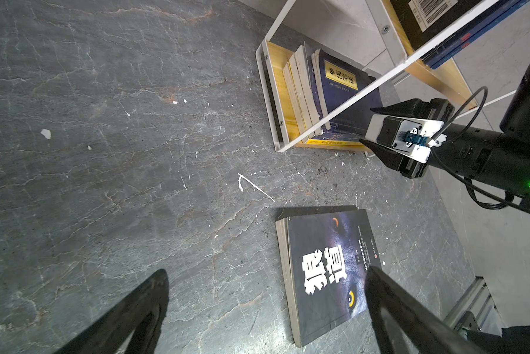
Query: Taking the white frame bar at <414, 58> as the fixed target, in which direction, right or left, must the darker book at <328, 245> travel within the frame?
Result: right
Query: Is the yellow title label at <339, 75> to the right of the fingers? Answer yes or no.
Result: Yes
Query: Moving forward 61 centimeters, would the gripper's fingertips stop short of the yellow title label at <339, 75>? Answer yes or no.
Result: No
Query: Versus the white frame bar at <414, 58>, is the darker book at <328, 245> closer or farther in camera depth?
Result: farther
Query: in the photo, does the white frame bar at <414, 58> have to go down or up to get to the darker book at <328, 245>?
Result: down
